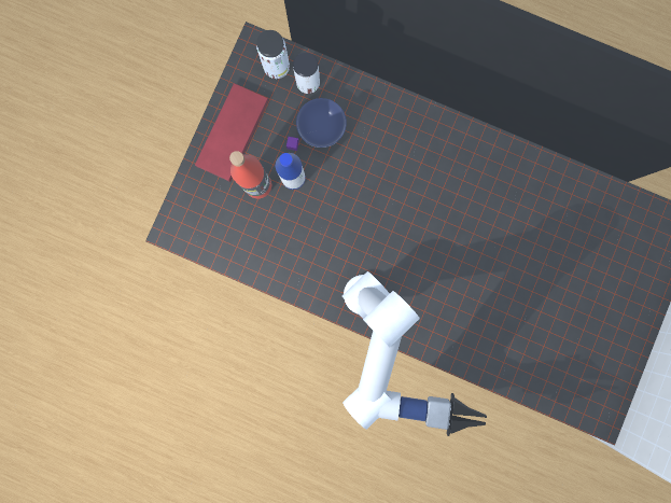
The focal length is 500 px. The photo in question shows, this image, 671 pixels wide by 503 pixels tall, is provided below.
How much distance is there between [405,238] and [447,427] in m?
0.508

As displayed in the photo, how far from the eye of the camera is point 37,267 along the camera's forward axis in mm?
2019

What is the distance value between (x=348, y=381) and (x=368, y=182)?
0.928 m

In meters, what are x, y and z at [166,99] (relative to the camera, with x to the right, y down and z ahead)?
(-0.697, -0.626, 2.063)

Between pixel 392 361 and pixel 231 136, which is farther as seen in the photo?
pixel 231 136

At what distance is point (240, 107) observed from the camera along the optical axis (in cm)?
138.1

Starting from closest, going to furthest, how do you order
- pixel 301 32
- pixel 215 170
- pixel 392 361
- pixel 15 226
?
pixel 392 361 < pixel 215 170 < pixel 301 32 < pixel 15 226

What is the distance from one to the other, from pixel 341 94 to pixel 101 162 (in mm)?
1167

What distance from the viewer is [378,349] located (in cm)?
106.3

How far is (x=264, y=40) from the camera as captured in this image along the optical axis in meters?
1.270

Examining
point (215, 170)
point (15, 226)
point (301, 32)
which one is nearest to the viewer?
point (215, 170)

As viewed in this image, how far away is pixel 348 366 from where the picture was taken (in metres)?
1.990

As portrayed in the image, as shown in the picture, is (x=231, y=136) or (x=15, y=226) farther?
(x=15, y=226)

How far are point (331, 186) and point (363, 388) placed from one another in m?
0.563

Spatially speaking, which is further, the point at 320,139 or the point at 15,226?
the point at 15,226

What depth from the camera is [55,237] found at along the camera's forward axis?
6.649ft

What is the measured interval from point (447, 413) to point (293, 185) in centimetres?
68.3

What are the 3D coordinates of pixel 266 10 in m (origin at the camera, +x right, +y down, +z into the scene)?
(-0.287, -1.005, 2.086)

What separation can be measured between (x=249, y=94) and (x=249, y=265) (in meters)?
0.473

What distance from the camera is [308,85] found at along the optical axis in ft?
4.419

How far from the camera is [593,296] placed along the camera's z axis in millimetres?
1369

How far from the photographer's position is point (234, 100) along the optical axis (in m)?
1.383

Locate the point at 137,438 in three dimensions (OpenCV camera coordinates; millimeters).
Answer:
(-783, 741, 1974)
